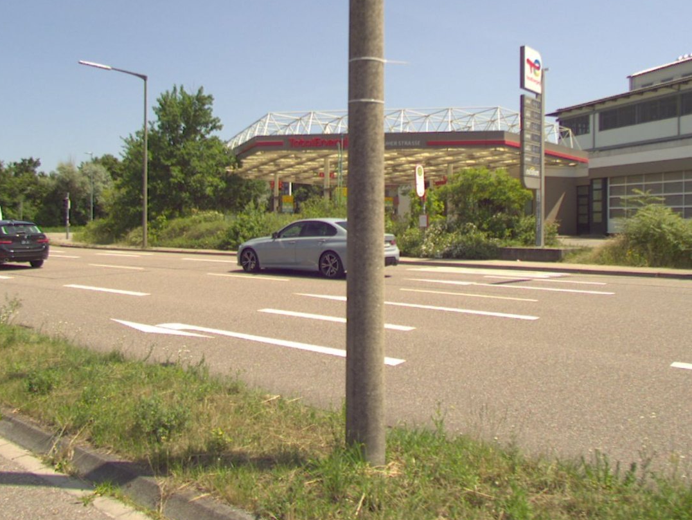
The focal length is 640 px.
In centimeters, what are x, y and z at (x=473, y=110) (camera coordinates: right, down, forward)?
(693, -798, 3508)

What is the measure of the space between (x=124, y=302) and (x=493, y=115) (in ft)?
98.7

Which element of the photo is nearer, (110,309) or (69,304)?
(110,309)

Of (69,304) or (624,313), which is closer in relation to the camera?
(624,313)

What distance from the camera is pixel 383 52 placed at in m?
3.31

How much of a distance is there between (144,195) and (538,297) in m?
29.7

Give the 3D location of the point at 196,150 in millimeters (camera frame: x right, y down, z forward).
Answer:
(-9197, -6461, 38395)

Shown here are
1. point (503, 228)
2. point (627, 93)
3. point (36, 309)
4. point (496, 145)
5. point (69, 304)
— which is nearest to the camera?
point (36, 309)

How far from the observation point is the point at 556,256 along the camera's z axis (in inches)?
824

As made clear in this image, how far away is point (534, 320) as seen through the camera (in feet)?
30.1

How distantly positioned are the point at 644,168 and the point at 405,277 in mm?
21064

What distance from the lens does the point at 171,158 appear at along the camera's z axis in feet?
122

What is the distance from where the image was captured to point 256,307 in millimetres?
10471

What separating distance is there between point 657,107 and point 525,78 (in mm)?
47629

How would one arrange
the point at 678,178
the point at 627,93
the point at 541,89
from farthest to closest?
the point at 627,93
the point at 678,178
the point at 541,89

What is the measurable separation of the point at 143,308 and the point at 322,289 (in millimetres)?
3945

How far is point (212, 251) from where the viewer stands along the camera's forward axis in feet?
99.7

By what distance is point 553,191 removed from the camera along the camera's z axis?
41296mm

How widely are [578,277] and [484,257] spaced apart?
578 cm

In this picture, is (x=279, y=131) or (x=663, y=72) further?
(x=663, y=72)

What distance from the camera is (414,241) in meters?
15.0

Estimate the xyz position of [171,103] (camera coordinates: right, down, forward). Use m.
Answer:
(-10.37, -8.99, 36.94)

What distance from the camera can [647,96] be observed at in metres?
63.0
